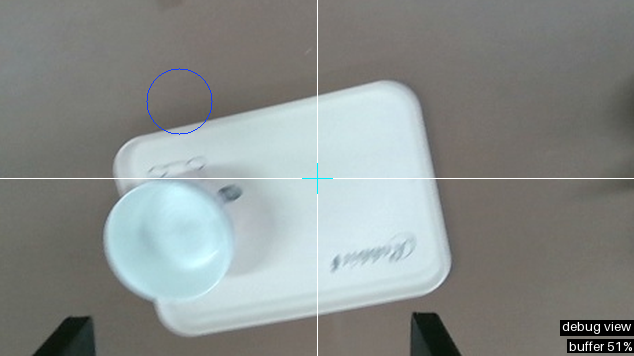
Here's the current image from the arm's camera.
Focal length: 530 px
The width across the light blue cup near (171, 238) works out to 12.2 centimeters.
